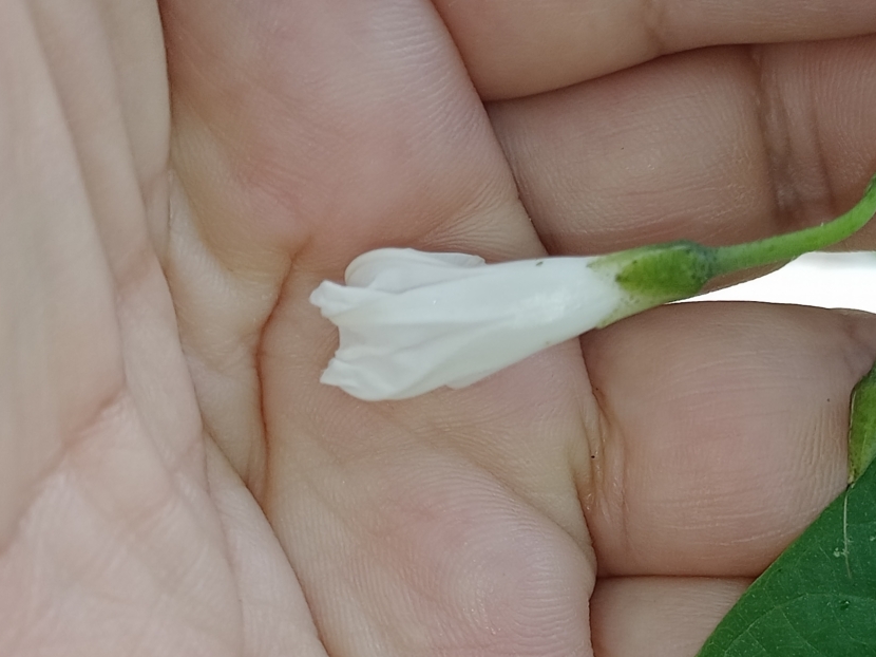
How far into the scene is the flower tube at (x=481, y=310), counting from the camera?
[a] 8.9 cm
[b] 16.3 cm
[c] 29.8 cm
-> [b]
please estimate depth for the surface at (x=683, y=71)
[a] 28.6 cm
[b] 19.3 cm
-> [b]
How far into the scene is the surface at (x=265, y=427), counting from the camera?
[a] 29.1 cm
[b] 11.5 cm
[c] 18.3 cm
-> [c]
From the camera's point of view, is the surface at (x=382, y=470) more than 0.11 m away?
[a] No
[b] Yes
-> [b]
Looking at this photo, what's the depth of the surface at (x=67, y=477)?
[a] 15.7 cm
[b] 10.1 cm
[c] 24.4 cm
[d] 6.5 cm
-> [a]
